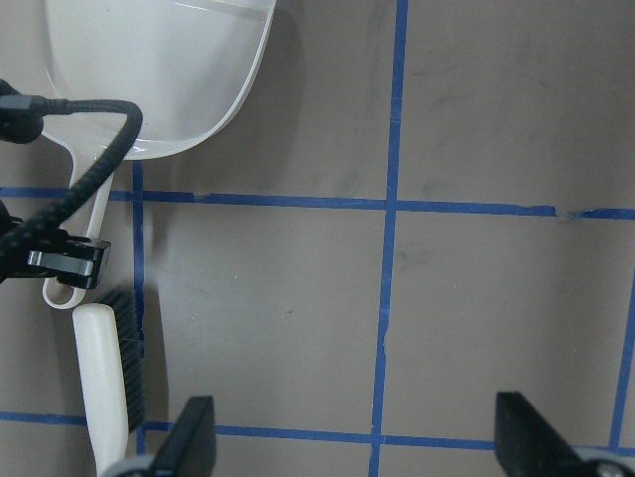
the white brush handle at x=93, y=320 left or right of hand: Left.
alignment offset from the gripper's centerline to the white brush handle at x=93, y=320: 0.21 m left / 0.04 m down.
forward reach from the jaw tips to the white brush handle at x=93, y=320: 0.24 m.
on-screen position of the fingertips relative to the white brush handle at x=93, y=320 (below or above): Below.
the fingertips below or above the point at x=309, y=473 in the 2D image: Above.
